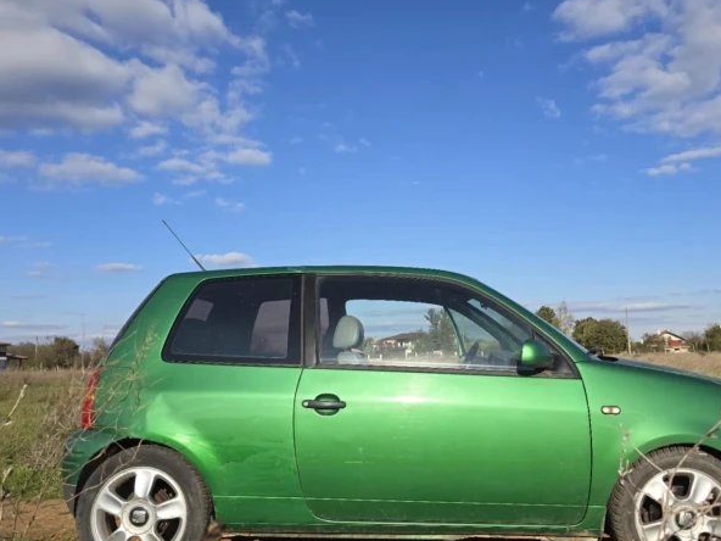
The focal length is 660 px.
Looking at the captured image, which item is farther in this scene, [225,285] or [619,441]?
[225,285]

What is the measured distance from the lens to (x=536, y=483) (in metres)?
3.59

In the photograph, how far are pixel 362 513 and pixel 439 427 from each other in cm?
66

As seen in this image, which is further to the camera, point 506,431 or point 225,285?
point 225,285

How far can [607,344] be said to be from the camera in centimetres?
3394

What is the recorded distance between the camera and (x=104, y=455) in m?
3.90

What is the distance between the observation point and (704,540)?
359 cm

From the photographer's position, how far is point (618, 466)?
3.54 metres

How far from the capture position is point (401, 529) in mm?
3720

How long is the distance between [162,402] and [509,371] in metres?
2.02

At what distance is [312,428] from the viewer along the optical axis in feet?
12.2

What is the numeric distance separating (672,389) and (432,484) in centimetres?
147

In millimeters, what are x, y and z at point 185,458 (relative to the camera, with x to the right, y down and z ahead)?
(-1000, 1081, 3818)

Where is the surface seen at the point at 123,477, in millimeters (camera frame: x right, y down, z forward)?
(-1345, 1177, 3799)

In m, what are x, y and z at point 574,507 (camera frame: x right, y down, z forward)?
(1.18, 1.31, 3.60)

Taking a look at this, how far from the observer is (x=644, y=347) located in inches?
1811

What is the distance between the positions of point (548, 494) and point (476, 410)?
0.60 meters

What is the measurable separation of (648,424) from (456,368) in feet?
3.58

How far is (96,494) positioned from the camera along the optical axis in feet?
12.5

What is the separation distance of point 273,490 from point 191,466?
495 millimetres
